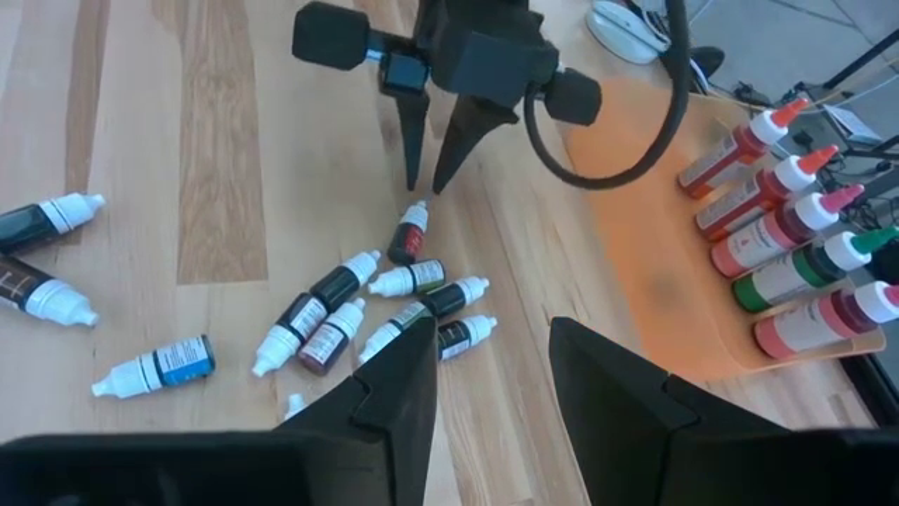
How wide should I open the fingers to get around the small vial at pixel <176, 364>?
17 mm.
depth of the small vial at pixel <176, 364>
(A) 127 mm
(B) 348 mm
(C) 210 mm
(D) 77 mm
(C)
